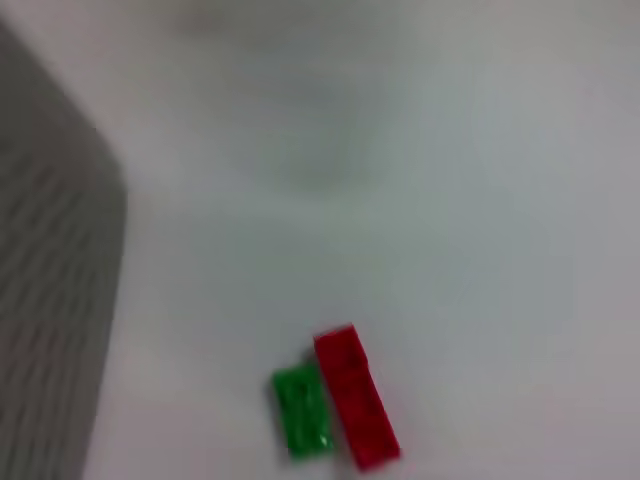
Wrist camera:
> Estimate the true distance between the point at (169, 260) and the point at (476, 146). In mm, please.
119 millimetres
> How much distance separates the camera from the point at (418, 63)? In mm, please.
228 millimetres
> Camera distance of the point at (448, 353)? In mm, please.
214 millimetres
